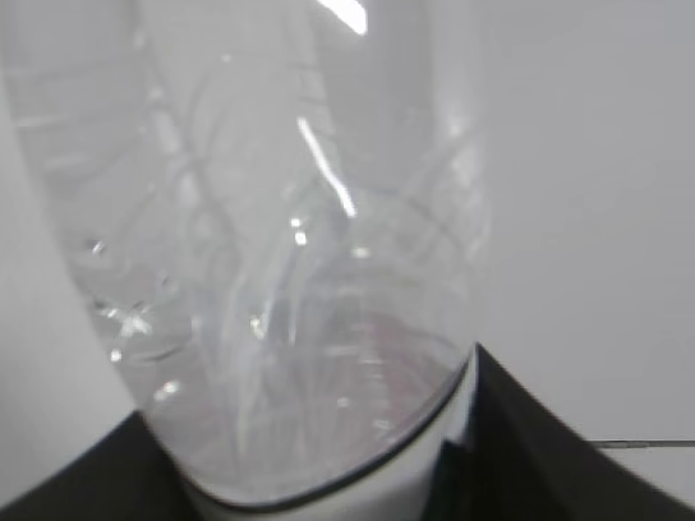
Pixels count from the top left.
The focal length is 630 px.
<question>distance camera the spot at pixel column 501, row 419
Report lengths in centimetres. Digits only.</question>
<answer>8.9</answer>
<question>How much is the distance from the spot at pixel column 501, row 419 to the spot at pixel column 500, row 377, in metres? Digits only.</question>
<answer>0.014</answer>
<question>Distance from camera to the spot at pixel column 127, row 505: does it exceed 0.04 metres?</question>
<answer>yes</answer>
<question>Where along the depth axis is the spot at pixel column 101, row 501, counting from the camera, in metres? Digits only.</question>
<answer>0.071</answer>
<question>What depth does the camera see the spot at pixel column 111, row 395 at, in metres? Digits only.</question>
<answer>0.338</answer>
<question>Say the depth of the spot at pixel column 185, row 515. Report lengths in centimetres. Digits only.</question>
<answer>9.3</answer>
